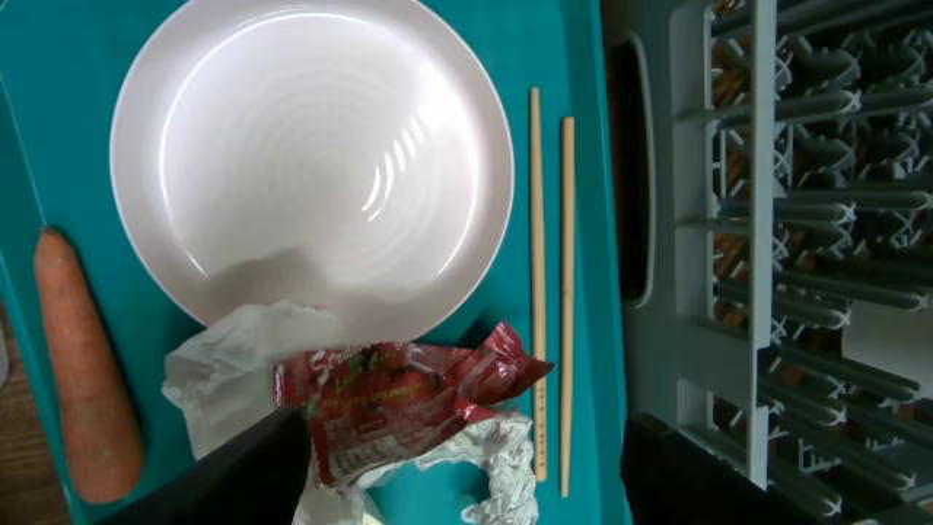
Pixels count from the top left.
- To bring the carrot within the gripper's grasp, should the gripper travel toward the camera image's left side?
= yes
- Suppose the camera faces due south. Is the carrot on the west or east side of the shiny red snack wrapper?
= east
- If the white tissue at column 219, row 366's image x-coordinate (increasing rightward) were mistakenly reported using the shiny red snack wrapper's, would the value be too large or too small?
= too large
